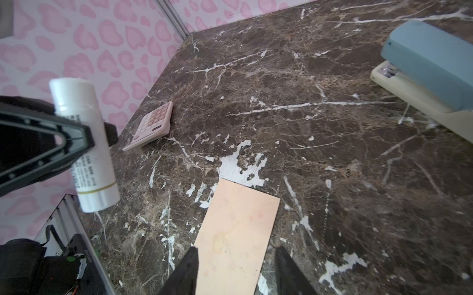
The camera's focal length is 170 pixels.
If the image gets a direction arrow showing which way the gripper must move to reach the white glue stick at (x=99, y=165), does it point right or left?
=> Left.
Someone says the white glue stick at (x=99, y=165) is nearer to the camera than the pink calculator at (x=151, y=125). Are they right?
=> Yes.
